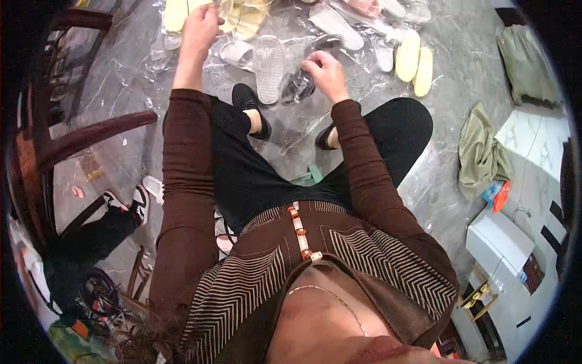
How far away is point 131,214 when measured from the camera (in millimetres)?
820

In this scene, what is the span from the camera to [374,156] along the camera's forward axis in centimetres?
34.8

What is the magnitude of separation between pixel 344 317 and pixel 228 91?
81.1 cm

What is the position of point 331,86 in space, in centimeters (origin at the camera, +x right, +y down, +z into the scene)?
(7.7, -18.9, 31.8)

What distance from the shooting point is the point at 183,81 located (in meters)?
0.20

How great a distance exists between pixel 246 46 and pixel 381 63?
567 mm

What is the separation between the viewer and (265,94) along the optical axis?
0.66 metres

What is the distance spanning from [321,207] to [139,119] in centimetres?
65.2

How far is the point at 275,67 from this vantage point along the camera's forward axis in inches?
22.73

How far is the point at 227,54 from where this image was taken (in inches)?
22.73

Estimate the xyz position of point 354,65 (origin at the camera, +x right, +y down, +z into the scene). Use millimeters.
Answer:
(264, -501, 634)

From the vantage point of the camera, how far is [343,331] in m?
0.13

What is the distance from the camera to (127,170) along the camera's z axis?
805mm

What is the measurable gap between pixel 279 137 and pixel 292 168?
0.511 ft

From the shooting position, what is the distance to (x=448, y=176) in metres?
0.91

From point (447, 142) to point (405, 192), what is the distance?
483 mm

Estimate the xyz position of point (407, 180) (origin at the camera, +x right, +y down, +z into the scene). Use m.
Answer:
(0.552, -0.018, 0.760)
